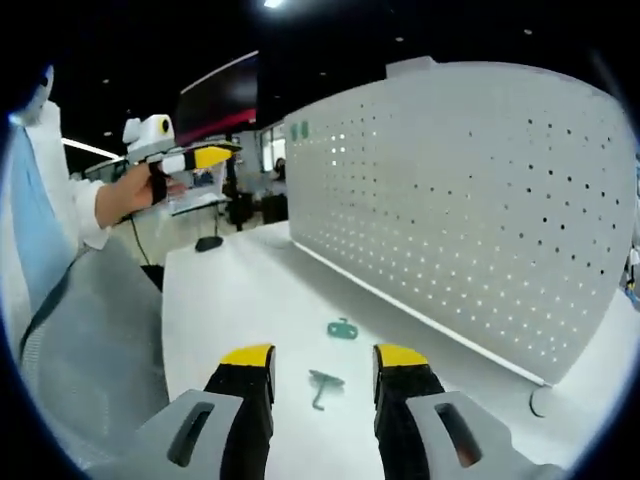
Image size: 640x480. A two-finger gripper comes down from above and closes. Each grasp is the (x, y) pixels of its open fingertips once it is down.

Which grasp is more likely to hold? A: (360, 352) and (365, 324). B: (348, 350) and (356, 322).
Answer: B

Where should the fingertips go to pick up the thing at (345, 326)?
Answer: [[334, 347], [348, 322]]

